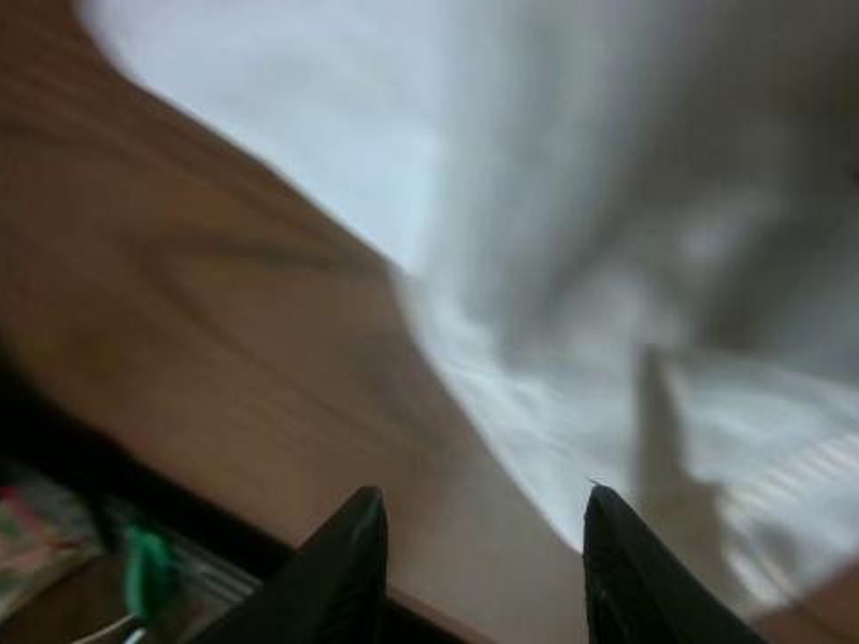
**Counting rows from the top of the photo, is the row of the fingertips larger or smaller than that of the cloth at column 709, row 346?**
The row number is larger for the fingertips.

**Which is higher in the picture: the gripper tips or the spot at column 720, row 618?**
The gripper tips are higher in the picture.

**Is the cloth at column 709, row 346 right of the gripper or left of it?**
Right for the cloth at column 709, row 346.

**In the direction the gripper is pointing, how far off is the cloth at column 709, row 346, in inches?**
About 2.3 in along the axis.

